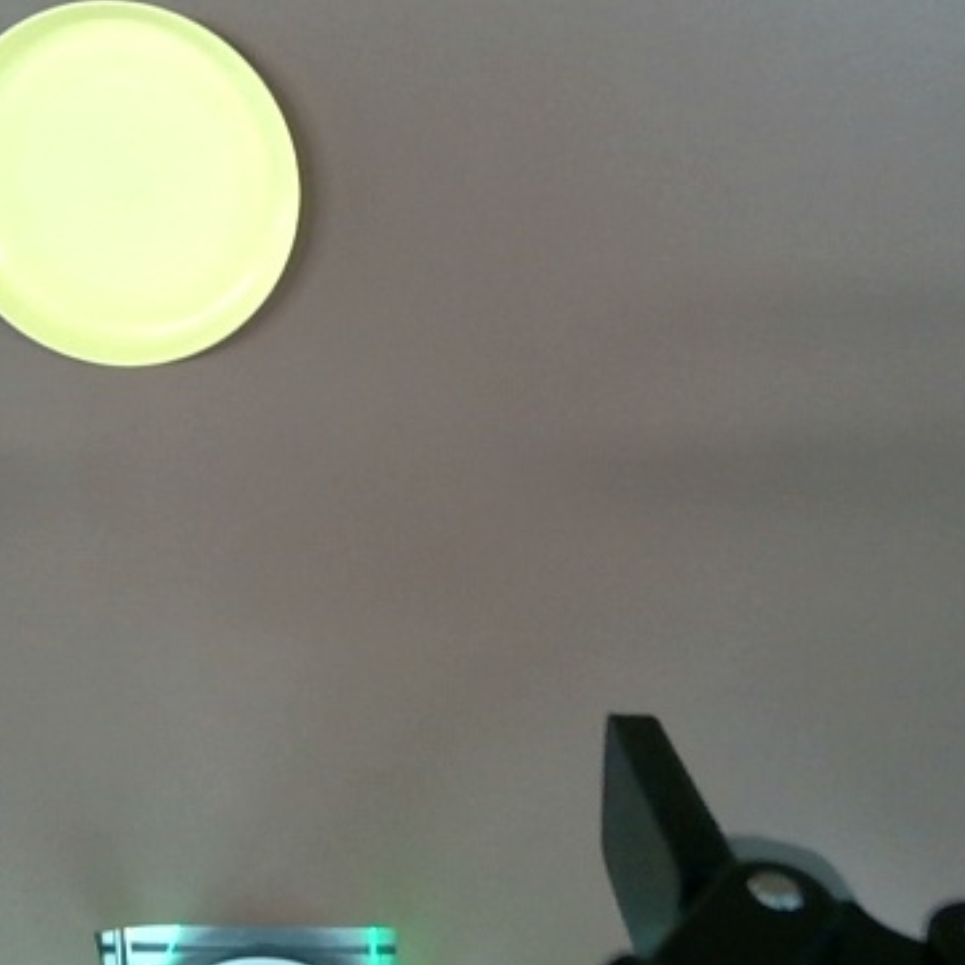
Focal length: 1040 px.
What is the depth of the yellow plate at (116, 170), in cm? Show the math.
Real span: about 18.6 cm
Edge pixels: (118, 1), (118, 364)
Span in the image = 364 - 1 = 363 px
Depth = focal length * real span / span in the image = 1040 * 18.6 / 363 = 53.3 cm
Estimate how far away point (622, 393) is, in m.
0.576
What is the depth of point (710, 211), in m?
0.547
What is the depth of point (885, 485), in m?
0.590
